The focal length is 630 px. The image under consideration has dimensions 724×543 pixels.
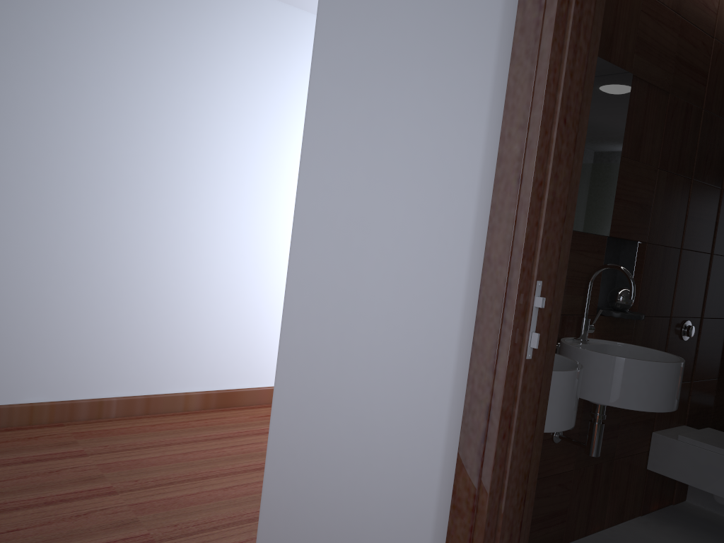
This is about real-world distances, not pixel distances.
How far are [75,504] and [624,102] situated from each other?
262cm

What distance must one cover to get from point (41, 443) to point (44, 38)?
1.92 meters

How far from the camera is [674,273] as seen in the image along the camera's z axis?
286 centimetres

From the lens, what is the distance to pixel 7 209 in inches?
118

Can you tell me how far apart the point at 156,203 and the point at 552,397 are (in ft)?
8.22

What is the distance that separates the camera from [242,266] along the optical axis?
3.80m

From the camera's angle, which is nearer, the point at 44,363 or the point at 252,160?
the point at 44,363

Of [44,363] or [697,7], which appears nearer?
[697,7]

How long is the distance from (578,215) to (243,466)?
1.88m

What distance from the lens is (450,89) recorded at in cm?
128

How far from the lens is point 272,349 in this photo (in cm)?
401

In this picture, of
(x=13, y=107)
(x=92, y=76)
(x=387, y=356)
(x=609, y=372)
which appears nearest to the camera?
(x=387, y=356)

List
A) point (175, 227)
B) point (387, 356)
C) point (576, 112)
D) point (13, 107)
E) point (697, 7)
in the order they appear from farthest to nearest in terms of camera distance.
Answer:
point (175, 227) → point (13, 107) → point (697, 7) → point (387, 356) → point (576, 112)

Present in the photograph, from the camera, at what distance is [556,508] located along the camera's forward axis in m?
2.49

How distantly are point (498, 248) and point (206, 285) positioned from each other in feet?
9.27

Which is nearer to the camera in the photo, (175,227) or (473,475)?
(473,475)

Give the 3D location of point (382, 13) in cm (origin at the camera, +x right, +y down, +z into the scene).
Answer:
(5, -60, 146)

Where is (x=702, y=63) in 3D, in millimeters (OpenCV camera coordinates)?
(1510, -924, 2781)

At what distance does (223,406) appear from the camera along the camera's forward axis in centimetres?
381

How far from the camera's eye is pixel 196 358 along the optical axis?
12.1 feet

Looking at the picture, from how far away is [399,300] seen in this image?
53.7 inches

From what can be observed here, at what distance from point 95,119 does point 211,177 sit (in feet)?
2.26

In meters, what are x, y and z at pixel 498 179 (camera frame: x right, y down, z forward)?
(0.24, -0.16, 1.10)
